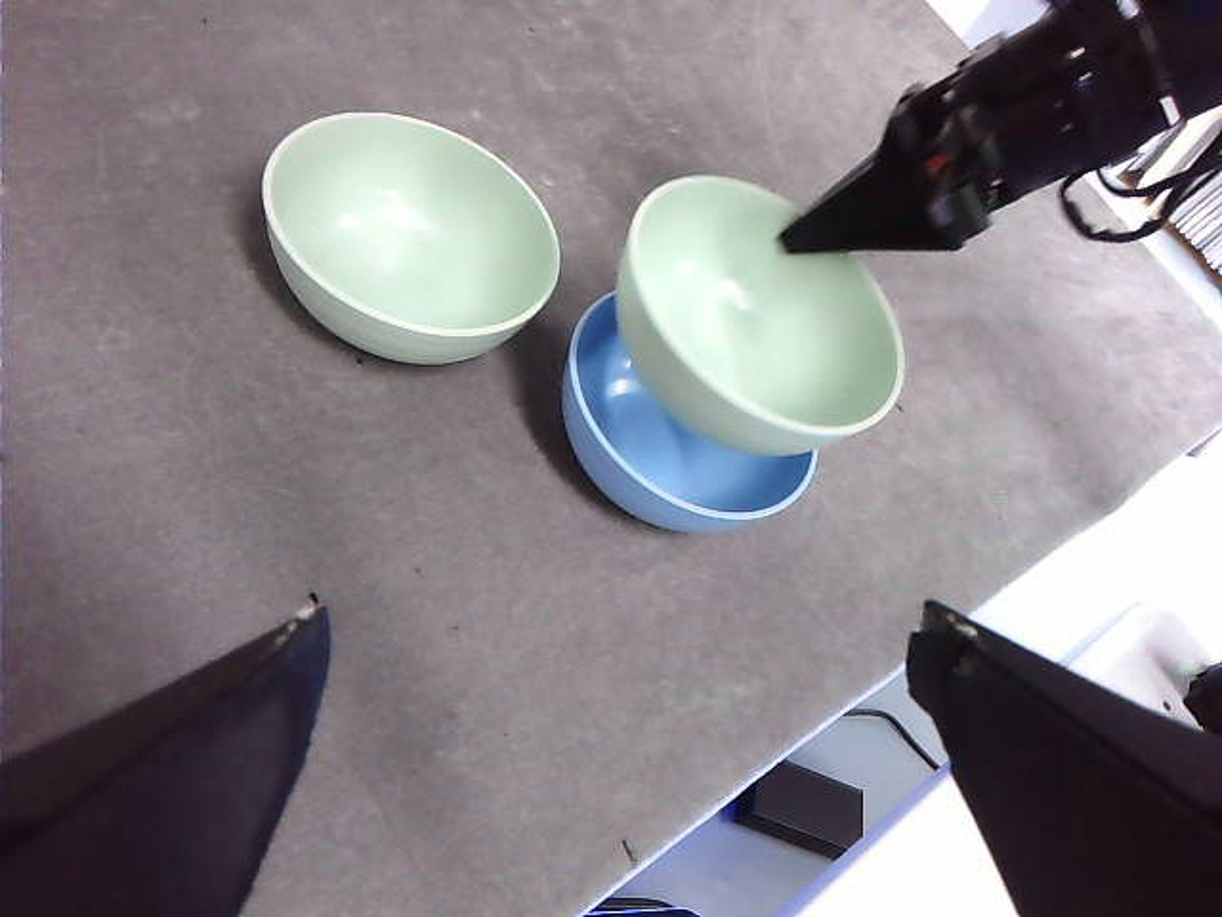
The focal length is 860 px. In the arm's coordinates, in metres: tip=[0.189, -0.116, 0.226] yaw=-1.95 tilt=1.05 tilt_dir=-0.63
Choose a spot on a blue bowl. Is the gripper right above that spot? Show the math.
Blue bowl: at (697, 488)
Where the gripper would land: (371, 898)
Offset right in the image ≈ 0.132 m
Offset up in the image ≈ 0.197 m
Image right, in the arm's axes = (cos(yaw), sin(yaw)) = (cos(-1.95), sin(-1.95)) = (-0.370, -0.929)
Image up, in the arm's axes = (-sin(yaw), cos(yaw)) = (0.929, -0.370)
Move = offset right * image right + offset up * image up = 0.132 * (-0.370, -0.929) + 0.197 * (0.929, -0.370) = (0.134, -0.196) m
Target = tip + move = (0.189, -0.116) + (0.134, -0.196) = (0.323, -0.312) m
Distance to move = sqrt(0.134^2 + (-0.196)^2) = 0.237 m
Lined up (within 0.02 m)? 0.237 >= 0.02, so no
